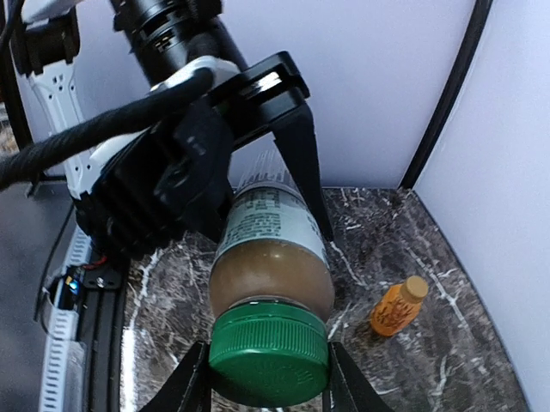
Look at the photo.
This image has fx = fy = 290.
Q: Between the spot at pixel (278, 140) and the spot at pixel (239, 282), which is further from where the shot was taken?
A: the spot at pixel (278, 140)
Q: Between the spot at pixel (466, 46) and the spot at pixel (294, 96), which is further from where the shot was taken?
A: the spot at pixel (466, 46)
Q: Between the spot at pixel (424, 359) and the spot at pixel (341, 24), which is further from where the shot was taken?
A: the spot at pixel (341, 24)
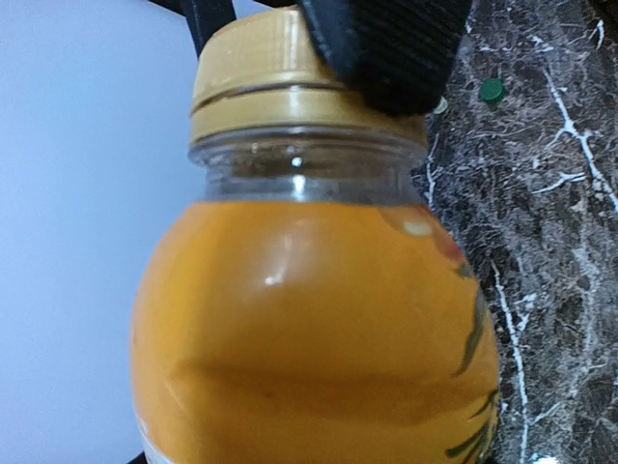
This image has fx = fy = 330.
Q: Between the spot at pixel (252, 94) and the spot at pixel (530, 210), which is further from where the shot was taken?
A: the spot at pixel (530, 210)
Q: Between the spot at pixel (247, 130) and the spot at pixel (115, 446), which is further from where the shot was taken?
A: the spot at pixel (115, 446)
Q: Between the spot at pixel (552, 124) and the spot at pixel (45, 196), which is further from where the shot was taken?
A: the spot at pixel (45, 196)
